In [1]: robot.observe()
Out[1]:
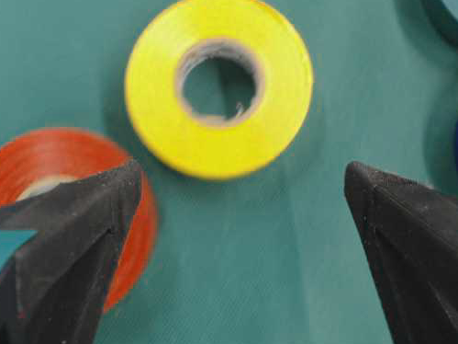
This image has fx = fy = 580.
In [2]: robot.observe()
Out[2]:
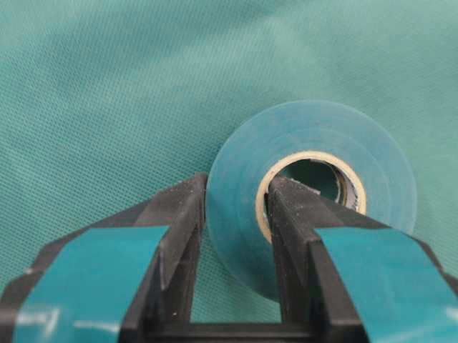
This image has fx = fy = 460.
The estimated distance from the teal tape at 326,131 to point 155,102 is 64 mm.
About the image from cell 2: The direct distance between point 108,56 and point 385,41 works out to 103 mm.
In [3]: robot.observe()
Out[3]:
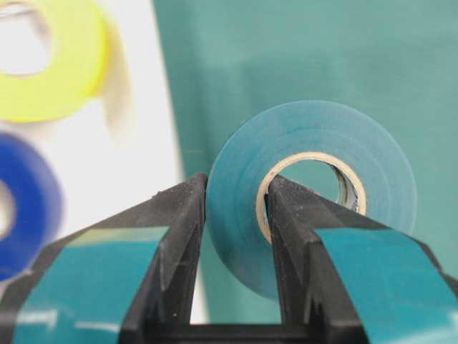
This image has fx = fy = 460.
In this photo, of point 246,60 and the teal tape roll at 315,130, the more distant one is point 246,60.
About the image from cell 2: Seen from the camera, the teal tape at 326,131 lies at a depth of 154 mm.
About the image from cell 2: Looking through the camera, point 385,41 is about 169 mm away.
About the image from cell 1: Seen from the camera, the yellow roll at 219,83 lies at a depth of 250 mm.
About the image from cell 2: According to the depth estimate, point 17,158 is 175 mm from the camera.
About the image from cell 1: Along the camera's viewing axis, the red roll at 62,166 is 226 mm out.
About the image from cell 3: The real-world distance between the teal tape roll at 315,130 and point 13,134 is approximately 153 mm.
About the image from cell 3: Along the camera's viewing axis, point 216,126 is 224 mm out.
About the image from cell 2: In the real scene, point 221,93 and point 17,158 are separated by 82 mm, point to point.
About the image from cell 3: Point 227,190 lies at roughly 152 mm from the camera.
